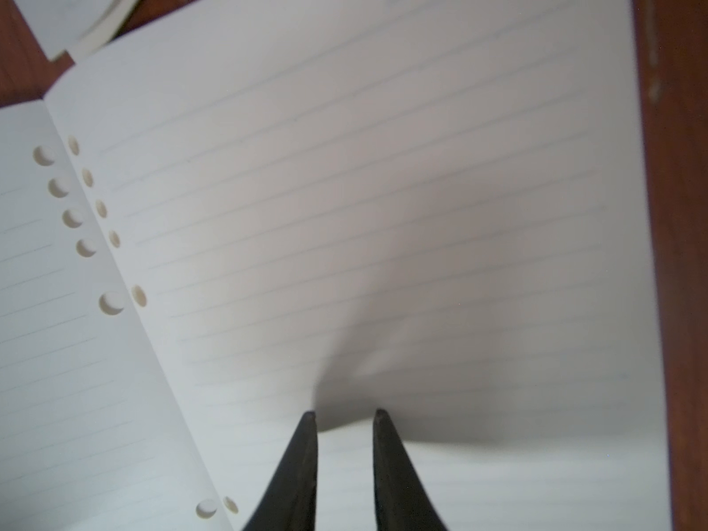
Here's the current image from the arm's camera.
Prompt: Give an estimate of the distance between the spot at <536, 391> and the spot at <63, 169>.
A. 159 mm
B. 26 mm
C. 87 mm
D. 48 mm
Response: A

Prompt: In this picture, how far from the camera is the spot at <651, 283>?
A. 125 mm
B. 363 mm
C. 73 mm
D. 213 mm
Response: C

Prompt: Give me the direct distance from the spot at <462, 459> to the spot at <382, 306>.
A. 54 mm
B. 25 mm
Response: A

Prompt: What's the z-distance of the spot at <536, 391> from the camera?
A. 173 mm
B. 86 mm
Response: B

